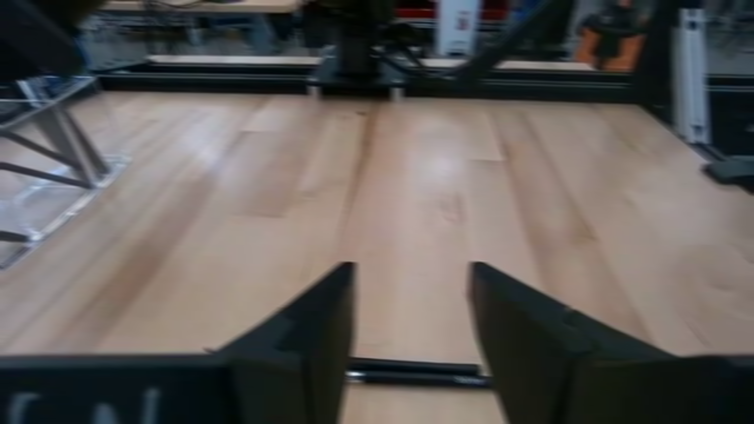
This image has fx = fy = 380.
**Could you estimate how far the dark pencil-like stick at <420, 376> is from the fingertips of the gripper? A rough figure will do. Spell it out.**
Ten centimetres

